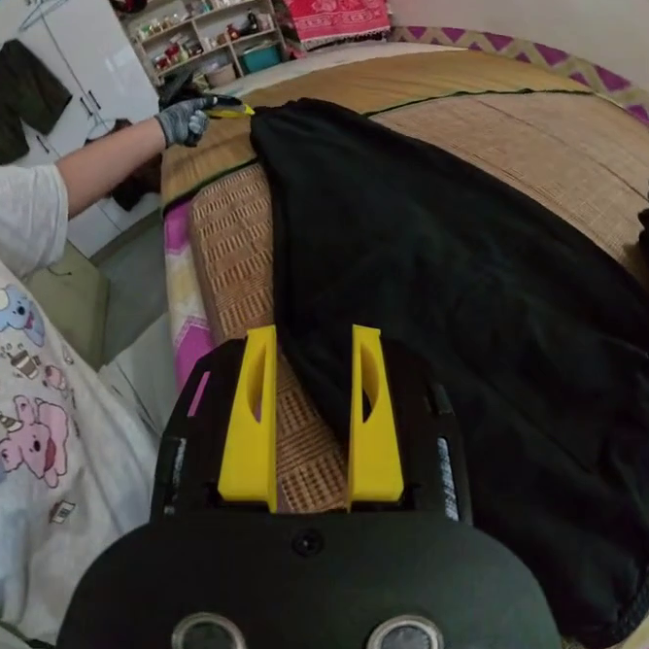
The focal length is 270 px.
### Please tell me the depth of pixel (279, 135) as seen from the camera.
0.59 metres

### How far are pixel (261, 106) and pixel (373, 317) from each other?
1.03 metres

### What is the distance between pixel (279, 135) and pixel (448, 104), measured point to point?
0.49 metres

